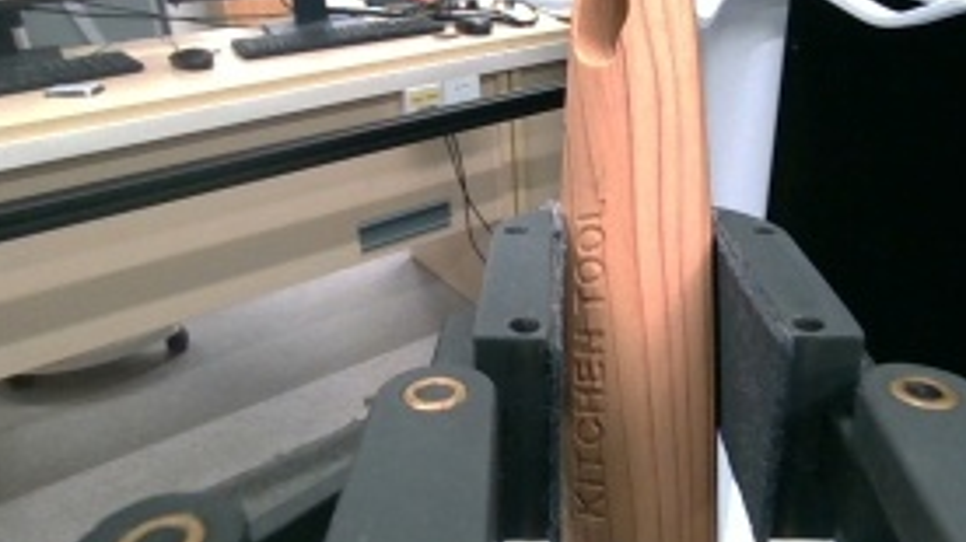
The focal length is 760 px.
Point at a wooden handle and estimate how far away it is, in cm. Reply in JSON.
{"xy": [638, 519], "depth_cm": 9.2}
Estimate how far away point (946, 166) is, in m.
1.16
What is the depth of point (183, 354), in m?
1.92
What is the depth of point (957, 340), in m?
1.22
